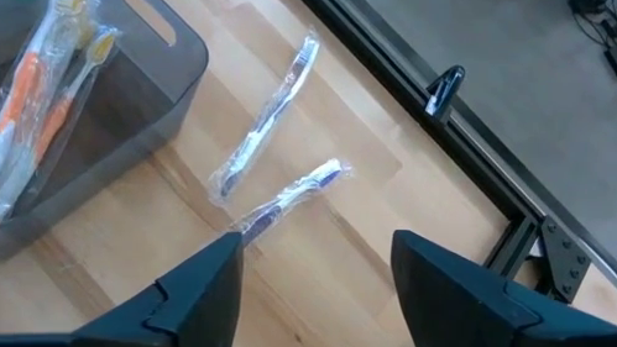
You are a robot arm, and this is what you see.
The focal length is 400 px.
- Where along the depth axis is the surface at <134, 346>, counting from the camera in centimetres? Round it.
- 5 centimetres
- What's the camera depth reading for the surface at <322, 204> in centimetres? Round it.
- 34 centimetres
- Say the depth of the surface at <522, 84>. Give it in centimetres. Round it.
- 194 centimetres
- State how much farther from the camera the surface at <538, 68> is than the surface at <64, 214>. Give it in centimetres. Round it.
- 177 centimetres
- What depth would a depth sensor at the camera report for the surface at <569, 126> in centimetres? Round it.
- 194 centimetres
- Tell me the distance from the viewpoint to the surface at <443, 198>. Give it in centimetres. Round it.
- 39 centimetres
